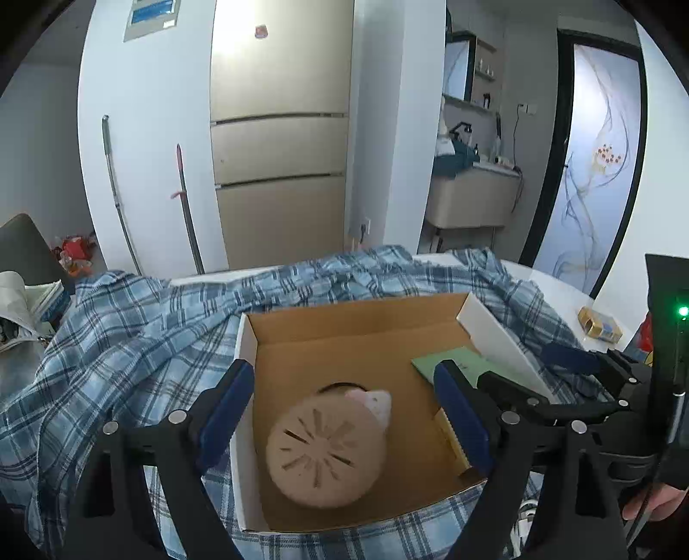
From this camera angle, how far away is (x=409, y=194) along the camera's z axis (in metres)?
1.251

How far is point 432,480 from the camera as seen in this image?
147 mm

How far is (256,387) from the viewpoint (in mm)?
209

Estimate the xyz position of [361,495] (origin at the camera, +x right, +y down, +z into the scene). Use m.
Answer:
(0.011, 0.125, 0.126)

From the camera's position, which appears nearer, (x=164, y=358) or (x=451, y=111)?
(x=164, y=358)

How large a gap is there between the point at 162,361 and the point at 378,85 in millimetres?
1429

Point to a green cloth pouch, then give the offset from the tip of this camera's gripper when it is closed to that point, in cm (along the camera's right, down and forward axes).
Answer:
[468, 358], offset (11.8, 3.0, 9.7)

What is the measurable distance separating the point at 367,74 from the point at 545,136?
4.305 ft

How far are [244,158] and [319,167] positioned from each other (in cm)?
29.5

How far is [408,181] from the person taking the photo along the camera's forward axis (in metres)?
1.204

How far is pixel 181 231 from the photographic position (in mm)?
1325

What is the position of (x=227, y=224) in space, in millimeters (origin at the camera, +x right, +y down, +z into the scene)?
(-463, -261, 953)

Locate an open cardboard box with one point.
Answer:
(247,344)

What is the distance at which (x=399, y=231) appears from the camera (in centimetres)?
136.6

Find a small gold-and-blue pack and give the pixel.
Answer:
[600, 329]

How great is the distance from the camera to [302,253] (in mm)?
1153

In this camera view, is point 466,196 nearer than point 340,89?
No

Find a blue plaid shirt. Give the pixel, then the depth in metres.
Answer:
[129, 336], 0.224 metres

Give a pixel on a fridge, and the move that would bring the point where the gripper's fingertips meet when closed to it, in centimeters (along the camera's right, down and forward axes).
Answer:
(280, 129), offset (-23.4, -62.1, 68.4)

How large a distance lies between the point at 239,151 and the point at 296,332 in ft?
2.790

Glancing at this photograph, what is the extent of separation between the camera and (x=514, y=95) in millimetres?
1299

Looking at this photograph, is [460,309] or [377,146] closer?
[460,309]

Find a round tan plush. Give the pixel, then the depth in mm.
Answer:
[325,448], 147 mm
